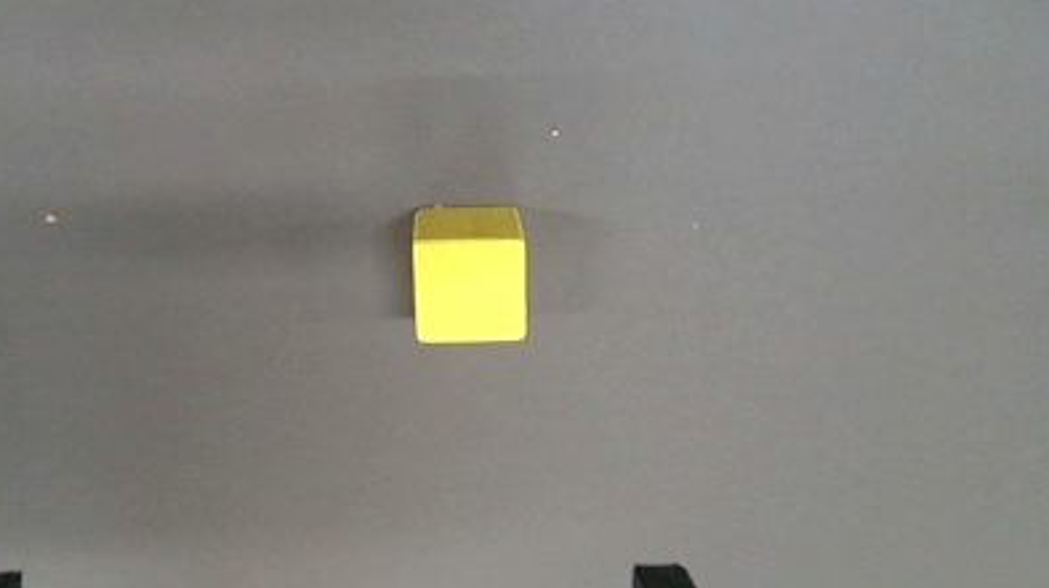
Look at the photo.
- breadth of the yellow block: 5 centimetres.
